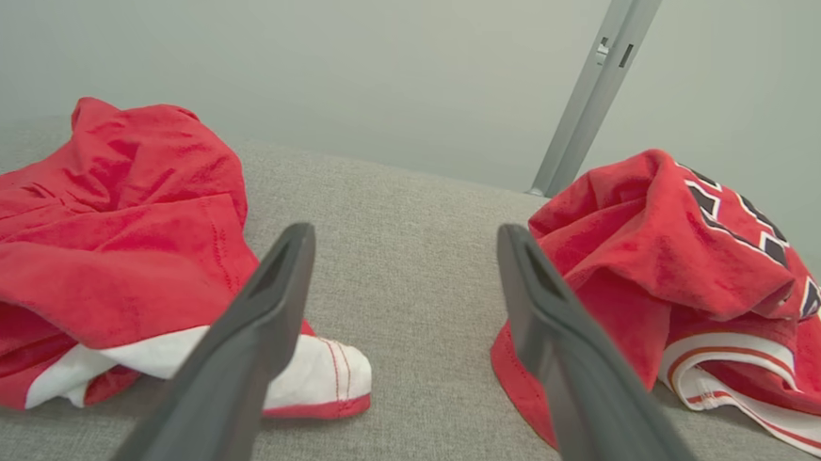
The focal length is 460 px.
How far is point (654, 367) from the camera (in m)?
0.208
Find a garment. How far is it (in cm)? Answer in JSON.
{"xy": [685, 274], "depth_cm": 18.8}
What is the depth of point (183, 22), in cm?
64.8
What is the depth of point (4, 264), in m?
0.158
